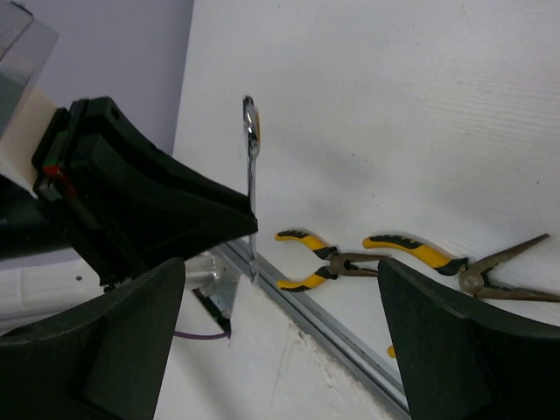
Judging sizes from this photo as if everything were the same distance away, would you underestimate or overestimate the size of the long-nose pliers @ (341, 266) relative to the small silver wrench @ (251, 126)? Underestimate.
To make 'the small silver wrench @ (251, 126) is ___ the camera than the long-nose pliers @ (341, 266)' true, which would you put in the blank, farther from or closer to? Closer to.
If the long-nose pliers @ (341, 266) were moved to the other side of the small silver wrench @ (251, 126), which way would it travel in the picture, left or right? Left.
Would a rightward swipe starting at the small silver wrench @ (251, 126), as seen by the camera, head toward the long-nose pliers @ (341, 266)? Yes.
